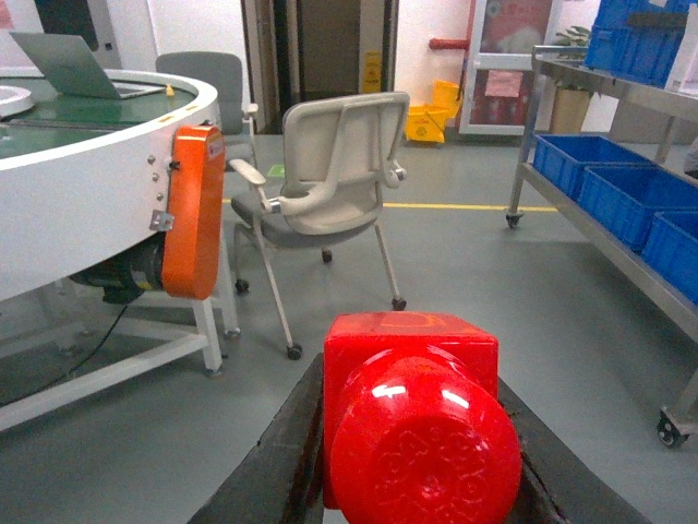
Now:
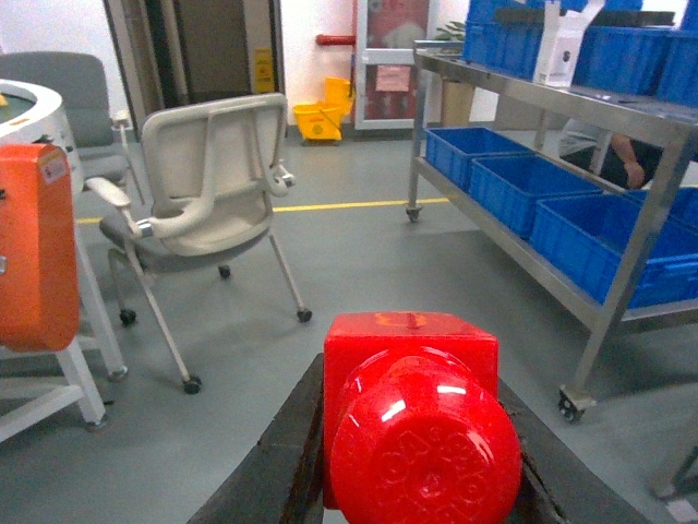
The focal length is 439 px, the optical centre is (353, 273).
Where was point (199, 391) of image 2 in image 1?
[299, 358]
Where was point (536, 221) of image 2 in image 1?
[651, 233]
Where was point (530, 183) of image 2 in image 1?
[647, 197]
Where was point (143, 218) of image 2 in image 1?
[273, 197]
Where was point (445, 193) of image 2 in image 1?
[551, 201]
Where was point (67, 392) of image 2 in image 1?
[196, 339]
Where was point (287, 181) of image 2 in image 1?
[399, 175]
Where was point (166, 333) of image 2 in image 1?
[278, 302]
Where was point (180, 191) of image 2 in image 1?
[308, 175]
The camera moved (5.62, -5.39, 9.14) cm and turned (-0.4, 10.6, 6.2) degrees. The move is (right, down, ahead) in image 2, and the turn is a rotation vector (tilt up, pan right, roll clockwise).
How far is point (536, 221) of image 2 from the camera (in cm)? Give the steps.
Same point in image 1: (651, 233)
Lens distortion: small
Without the rotation = (651, 233) rotated by (0.4, -10.6, -6.2) degrees = (539, 209)
Disparity in y = 209 - 221 = -12 px
Pixels from centre = 209 - 273 = -64 px
Depth = (focal length · move down - pixels from centre · move ahead) / disparity = (439 · (-5.39) - (-64) · 9.14) / (-12) = (-2366.21 - (-584.96)) / (-12) = -1781.25 / (-12) = 148.4 cm
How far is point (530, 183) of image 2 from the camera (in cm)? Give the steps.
Same point in image 1: (647, 197)
Lens distortion: small
Without the rotation = (647, 197) rotated by (0.4, -10.6, -6.2) degrees = (533, 177)
Disparity in y = 177 - 183 = -6 px, too small to triangulate
Depth ≈ 195.3 cm
